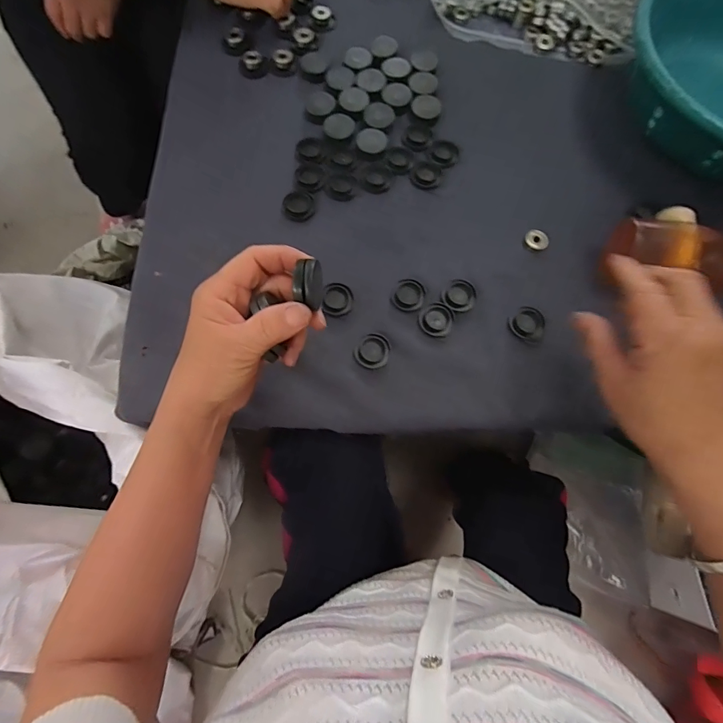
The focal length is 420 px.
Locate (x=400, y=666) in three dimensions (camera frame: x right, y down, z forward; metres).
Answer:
(0.023, 0.181, 0.248)

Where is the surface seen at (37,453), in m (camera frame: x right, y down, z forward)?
(-0.386, 0.110, 0.497)

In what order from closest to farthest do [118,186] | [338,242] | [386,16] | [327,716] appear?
[327,716], [338,242], [386,16], [118,186]

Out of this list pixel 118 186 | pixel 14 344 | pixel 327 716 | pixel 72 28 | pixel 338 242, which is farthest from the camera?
pixel 118 186

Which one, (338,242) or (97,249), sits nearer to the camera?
(338,242)

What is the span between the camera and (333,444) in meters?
0.424

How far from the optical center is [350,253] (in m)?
0.418

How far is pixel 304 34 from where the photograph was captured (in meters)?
0.492

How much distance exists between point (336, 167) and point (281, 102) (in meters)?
0.114

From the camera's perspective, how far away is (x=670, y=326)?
0.236 meters

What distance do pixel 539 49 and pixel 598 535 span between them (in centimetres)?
74.4

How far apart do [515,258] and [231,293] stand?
0.285m

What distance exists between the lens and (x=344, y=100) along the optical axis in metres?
0.463

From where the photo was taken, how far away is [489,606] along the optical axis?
12.51 inches

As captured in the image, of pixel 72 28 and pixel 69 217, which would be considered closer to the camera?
pixel 72 28

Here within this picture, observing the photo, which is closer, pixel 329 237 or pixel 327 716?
pixel 327 716

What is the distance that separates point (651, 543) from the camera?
0.337 metres

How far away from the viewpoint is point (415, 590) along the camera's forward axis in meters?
0.350

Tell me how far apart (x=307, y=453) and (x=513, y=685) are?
25.7cm

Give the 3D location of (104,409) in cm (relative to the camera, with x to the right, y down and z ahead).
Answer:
(-24.5, 4.5, 39.7)

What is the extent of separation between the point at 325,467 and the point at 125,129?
2.121 feet

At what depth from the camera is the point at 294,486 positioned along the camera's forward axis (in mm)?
418

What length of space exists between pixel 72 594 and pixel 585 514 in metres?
0.752
